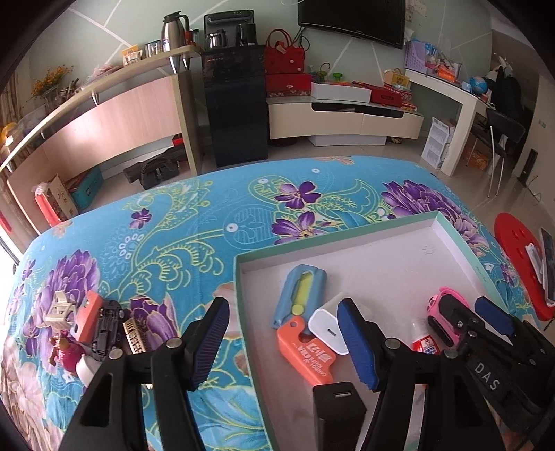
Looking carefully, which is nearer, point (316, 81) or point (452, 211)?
point (452, 211)

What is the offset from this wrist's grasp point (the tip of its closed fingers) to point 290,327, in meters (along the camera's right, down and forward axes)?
(0.007, 0.034, 0.038)

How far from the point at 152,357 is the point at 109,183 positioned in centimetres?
174.4

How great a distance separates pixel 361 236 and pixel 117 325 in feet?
0.963

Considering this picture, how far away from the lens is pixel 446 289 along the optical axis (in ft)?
0.588

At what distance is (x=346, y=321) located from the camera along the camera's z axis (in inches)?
3.63

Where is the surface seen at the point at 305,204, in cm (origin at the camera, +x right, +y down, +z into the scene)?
(3.4, -5.7, 29.5)

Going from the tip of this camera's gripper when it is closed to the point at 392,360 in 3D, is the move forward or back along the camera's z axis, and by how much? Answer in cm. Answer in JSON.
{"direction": "back", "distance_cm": 7.1}

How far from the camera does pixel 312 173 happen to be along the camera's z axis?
1.111 feet

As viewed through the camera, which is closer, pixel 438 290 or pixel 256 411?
pixel 256 411

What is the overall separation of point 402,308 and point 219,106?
3.825 ft

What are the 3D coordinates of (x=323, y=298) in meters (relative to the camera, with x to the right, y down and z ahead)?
(0.042, 0.054, 0.206)

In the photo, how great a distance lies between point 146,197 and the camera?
1.012 feet

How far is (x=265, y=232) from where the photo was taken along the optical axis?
265mm

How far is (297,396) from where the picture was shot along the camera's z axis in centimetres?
14.7

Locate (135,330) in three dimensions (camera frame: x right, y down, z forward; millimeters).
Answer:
(-147, 87, 166)

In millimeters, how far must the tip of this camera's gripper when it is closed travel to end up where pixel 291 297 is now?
61

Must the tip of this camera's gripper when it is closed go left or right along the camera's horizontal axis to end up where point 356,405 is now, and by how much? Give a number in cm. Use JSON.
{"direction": "right", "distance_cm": 4.8}

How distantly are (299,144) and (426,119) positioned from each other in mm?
1527

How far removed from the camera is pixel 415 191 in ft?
1.048

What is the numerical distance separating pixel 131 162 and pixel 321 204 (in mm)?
1607

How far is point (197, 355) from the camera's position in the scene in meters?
0.064

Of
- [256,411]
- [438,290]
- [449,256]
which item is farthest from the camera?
[449,256]

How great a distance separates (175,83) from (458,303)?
3.166 ft

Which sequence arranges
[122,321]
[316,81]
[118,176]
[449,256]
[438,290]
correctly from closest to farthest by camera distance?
[122,321] → [438,290] → [449,256] → [316,81] → [118,176]

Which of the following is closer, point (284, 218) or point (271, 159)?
point (284, 218)

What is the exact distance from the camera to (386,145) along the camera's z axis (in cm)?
148.6
